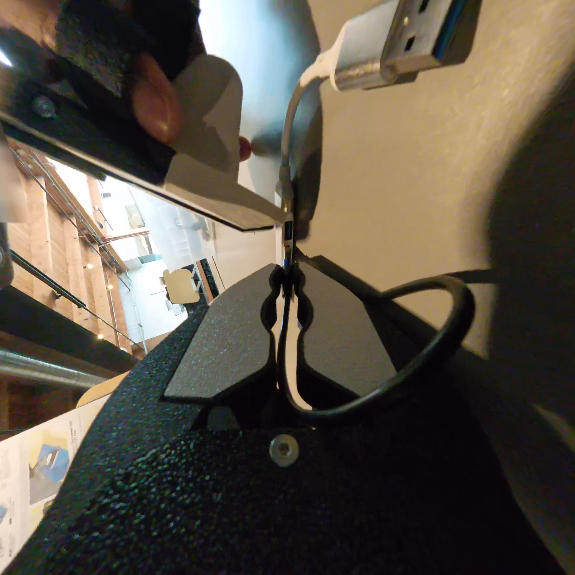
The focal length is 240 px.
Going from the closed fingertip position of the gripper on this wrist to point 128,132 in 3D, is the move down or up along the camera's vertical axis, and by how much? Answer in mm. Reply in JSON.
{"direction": "up", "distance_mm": 45}

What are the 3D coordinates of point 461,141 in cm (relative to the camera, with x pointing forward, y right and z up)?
(5.6, 4.1, 3.4)

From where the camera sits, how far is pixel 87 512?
4.1cm

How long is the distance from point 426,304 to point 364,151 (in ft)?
0.18

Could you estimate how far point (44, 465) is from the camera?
481 millimetres

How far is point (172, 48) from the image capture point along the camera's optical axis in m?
0.09

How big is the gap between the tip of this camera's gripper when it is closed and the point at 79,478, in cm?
11.4

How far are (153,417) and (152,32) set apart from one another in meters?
0.13

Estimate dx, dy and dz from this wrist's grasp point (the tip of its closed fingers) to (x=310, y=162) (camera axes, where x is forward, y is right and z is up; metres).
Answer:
(-0.030, 0.011, 0.047)

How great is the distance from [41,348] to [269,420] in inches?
182.31

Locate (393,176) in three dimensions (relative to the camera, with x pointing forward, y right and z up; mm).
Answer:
(75, 33, 35)

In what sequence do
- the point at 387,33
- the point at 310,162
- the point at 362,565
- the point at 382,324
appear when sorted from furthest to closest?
the point at 310,162, the point at 382,324, the point at 387,33, the point at 362,565

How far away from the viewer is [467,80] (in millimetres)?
52

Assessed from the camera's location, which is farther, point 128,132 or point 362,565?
point 128,132

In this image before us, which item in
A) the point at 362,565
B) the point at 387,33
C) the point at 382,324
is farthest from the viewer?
the point at 382,324

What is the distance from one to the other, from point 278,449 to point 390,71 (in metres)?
0.10

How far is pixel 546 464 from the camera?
0.198 feet

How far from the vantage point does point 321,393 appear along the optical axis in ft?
0.22

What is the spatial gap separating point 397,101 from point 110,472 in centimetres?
11.3

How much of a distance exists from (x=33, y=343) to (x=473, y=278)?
14.890ft

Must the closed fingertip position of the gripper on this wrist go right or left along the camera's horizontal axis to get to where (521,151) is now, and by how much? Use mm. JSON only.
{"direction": "right", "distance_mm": 47}

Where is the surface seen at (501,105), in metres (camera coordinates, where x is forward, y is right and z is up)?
(0.048, 0.043, 0.036)

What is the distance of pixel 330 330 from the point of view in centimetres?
8.3

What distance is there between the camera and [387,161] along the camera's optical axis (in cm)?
7.6

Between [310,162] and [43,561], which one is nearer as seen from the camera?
[43,561]

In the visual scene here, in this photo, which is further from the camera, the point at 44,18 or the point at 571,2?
the point at 44,18

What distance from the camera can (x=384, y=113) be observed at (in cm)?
7.2
